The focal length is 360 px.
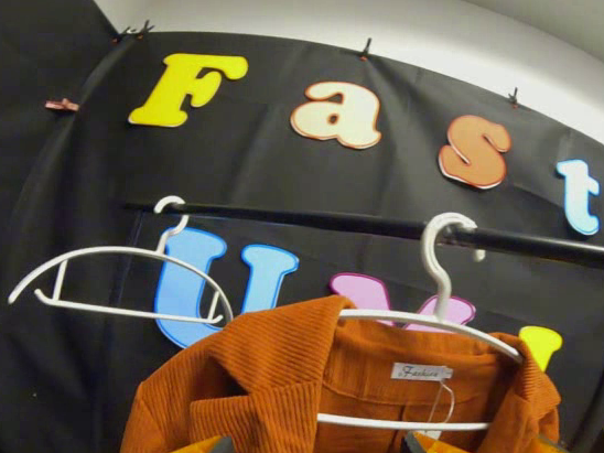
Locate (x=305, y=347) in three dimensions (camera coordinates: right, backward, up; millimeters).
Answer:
(2, -203, -83)

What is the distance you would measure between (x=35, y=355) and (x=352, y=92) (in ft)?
3.98

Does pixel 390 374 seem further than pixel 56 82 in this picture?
No

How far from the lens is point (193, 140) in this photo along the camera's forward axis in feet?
2.85

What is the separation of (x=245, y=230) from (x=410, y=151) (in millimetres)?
465

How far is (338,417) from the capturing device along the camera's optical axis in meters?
0.22

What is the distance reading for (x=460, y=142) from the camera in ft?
2.80

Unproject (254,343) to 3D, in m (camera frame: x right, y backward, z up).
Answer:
(-0.030, -0.205, -0.081)

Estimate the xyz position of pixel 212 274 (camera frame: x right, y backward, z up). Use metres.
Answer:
(-0.201, -0.761, -0.119)

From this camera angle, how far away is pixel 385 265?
762mm

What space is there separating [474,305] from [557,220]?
1.169 ft

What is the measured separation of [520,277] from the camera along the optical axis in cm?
70.5

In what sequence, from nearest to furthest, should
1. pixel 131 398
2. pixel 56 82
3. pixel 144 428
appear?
pixel 144 428 < pixel 131 398 < pixel 56 82

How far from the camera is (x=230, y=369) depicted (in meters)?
0.19

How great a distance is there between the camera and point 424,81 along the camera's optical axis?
36.56 inches

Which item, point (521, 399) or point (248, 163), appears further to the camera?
point (248, 163)

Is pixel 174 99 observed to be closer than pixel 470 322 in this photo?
No

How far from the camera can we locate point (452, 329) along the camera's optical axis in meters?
0.23

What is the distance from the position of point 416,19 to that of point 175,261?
5.701 feet

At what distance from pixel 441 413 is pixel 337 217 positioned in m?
0.21

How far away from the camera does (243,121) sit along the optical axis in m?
0.88

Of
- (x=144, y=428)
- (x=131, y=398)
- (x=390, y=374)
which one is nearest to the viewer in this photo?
(x=144, y=428)

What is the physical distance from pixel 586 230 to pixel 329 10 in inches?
61.10
